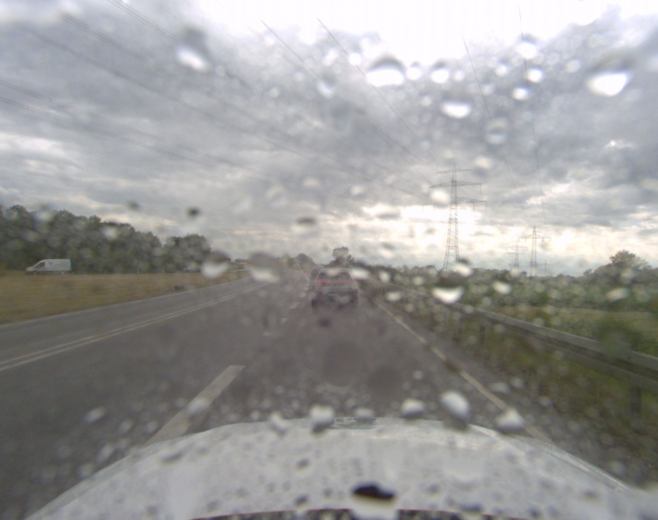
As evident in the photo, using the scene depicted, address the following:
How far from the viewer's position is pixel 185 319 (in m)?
12.5

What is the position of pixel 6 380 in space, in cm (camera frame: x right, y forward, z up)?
(-469, 592, -174)

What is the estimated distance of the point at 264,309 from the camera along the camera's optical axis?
15.2 meters

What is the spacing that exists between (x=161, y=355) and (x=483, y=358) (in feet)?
18.7

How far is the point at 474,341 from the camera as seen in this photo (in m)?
7.74

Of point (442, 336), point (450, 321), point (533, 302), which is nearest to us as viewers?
point (442, 336)

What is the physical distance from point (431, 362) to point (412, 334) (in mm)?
2638

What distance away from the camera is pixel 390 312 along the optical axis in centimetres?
1343

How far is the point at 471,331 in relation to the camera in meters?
8.20

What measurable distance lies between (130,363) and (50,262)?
64.6 metres

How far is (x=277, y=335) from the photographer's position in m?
9.20

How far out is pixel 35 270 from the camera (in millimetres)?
58188

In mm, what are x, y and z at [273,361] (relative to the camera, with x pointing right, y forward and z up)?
(-913, 6642, -1660)

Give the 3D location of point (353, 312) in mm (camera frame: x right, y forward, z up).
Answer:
(876, 13829, -1803)

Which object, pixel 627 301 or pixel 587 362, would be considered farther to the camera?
pixel 627 301

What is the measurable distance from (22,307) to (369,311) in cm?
1523

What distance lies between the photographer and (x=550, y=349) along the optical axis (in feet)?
16.4

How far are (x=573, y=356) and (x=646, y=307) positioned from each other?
184ft

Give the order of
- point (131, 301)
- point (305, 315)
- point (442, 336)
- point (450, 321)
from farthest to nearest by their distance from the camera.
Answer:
point (131, 301)
point (305, 315)
point (450, 321)
point (442, 336)

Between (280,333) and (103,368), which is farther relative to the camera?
(280,333)

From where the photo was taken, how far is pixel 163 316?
1359cm

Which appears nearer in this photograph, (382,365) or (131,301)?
(382,365)

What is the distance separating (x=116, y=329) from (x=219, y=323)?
8.60ft
